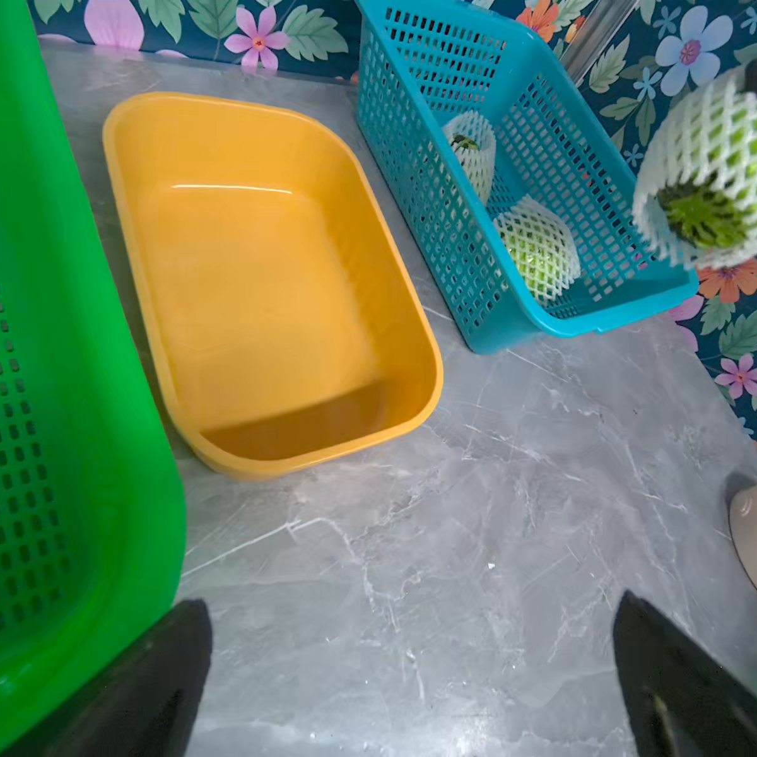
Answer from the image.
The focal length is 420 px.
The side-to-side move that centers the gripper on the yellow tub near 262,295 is twelve centimetres left.
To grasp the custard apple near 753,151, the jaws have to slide right.
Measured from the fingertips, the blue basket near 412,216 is thirty-six centimetres away.
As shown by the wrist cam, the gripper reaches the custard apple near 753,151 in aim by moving up.
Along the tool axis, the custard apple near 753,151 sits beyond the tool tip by fifteen centimetres.
